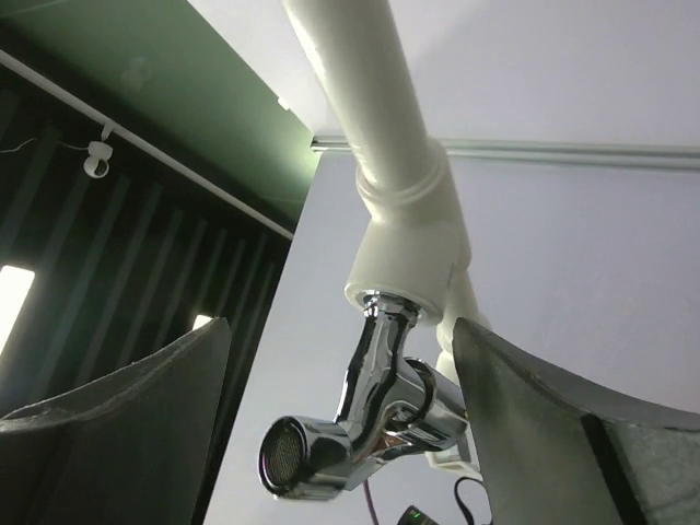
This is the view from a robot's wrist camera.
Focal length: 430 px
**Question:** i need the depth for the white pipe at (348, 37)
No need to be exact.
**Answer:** Approx. 4 inches

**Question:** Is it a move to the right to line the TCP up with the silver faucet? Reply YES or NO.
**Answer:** YES

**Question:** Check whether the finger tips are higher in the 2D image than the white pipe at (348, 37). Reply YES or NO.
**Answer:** NO

